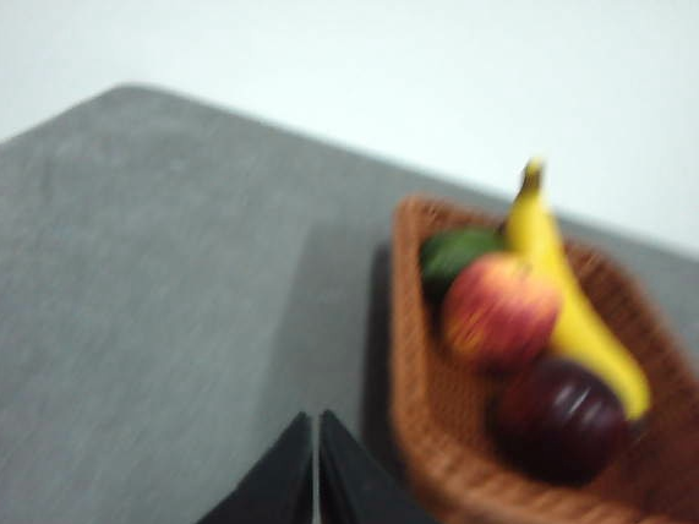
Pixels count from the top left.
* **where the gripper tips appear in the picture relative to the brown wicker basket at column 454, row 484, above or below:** above
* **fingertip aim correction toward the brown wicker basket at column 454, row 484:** 2 in to the right and 3 in down
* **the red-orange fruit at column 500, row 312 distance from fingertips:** 9 in
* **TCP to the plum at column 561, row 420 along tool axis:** 5 in
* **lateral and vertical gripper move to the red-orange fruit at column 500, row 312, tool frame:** 4 in to the right and 2 in down
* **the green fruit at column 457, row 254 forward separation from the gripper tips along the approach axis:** 11 in
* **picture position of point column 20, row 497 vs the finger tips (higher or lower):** lower
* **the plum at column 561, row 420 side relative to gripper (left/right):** right
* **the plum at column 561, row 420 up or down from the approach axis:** down
